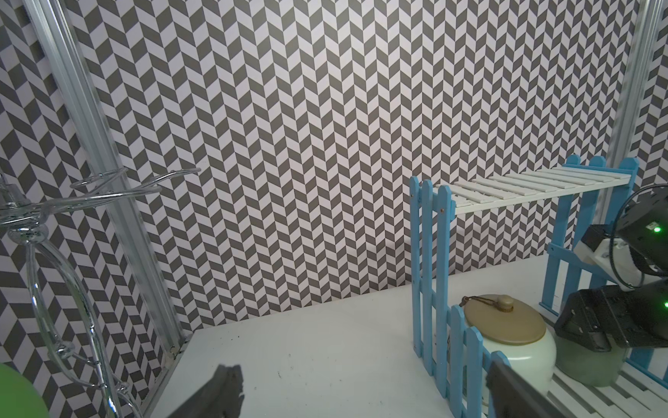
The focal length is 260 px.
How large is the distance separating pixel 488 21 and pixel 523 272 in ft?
1.821

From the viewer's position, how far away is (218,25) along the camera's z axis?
488mm

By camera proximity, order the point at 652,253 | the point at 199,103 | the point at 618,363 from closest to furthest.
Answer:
the point at 652,253 < the point at 618,363 < the point at 199,103

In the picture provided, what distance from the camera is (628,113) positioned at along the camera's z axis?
2.087ft

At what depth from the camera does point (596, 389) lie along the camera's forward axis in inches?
12.89

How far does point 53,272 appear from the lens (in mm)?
387

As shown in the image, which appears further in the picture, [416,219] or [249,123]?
[249,123]

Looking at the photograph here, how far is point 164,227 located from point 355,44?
53.1cm

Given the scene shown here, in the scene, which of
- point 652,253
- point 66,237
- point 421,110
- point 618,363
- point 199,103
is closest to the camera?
point 652,253

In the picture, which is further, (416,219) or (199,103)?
(199,103)

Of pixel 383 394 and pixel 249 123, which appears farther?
pixel 249 123

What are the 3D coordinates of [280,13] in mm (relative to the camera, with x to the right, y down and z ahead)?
(-96, -333, 494)

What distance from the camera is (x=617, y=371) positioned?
32.1cm

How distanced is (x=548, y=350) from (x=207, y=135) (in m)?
0.636

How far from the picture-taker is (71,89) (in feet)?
1.517

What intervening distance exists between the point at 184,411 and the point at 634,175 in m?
0.530

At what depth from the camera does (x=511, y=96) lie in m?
0.592

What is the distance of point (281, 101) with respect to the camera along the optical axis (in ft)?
1.741

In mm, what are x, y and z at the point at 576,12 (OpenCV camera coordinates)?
(542, -411, 561)

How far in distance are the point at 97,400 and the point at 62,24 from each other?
560 millimetres

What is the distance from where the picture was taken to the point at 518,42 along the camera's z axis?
22.13 inches

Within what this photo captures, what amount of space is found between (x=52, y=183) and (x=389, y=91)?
592 millimetres

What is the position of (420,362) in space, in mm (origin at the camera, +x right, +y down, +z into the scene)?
(150, 248, 422)
